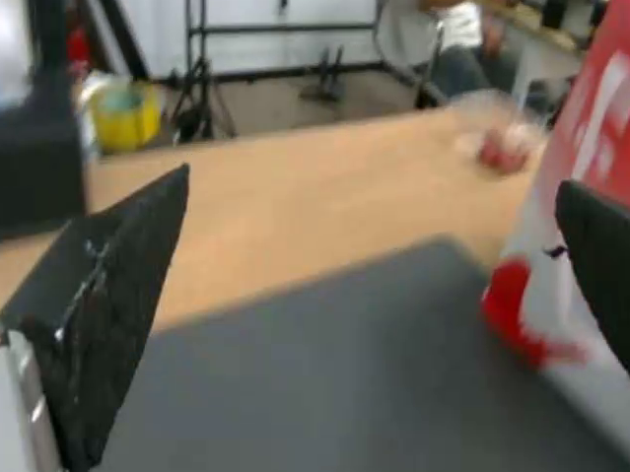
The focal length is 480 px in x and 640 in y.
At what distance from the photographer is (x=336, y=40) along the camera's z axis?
3356mm

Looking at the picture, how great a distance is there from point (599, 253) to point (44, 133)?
0.498 m

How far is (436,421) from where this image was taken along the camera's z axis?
1.356 feet

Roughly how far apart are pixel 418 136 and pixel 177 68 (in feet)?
7.927

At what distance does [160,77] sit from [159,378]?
2720 millimetres

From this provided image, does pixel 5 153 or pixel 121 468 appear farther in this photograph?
pixel 5 153

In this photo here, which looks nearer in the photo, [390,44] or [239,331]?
[239,331]

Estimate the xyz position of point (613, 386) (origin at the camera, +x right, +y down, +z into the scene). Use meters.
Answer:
(0.239, 0.090, 0.377)

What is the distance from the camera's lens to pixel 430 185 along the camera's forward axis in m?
0.696

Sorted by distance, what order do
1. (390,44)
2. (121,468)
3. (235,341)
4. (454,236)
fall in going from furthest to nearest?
1. (390,44)
2. (454,236)
3. (235,341)
4. (121,468)

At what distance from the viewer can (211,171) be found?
2.121ft

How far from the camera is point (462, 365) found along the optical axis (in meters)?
0.461

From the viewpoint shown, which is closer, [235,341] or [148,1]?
[235,341]

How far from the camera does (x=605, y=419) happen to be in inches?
15.75

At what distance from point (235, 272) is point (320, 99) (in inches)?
108.35

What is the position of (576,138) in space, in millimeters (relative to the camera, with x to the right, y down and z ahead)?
(191, -54, 339)

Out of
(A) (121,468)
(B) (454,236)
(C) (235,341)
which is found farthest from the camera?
(B) (454,236)

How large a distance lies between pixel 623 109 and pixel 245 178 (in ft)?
1.504

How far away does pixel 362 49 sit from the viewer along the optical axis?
11.591 ft

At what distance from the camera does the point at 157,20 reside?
2.740 metres

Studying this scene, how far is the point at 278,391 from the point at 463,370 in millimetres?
178

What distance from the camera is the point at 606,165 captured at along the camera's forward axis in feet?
1.012

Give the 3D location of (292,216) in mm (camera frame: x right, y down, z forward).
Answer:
(-28, -19, 600)
